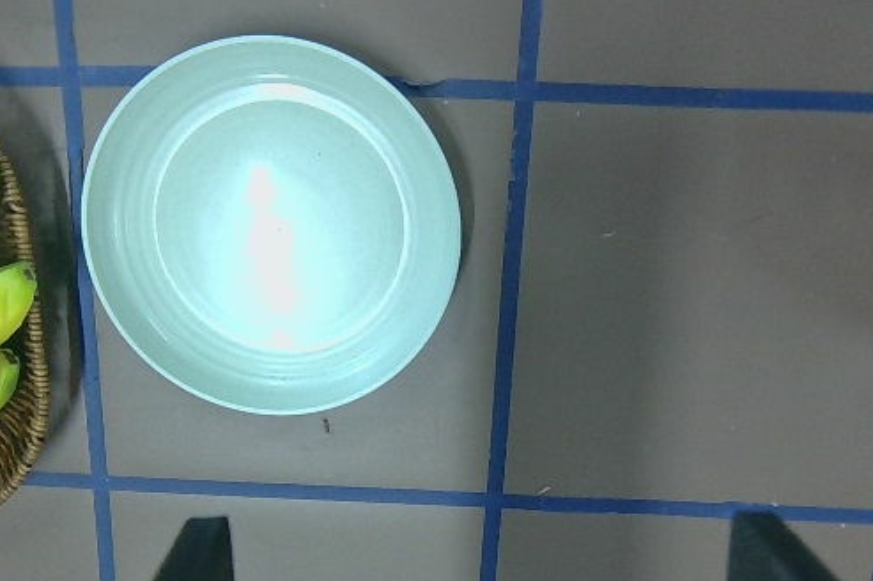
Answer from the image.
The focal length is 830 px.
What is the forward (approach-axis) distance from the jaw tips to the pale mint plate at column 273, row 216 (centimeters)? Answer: Around 29.9cm forward.
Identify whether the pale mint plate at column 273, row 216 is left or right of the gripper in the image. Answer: Should be left.
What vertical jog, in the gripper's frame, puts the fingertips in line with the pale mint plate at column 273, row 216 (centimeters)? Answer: You'd move 3.9cm up.
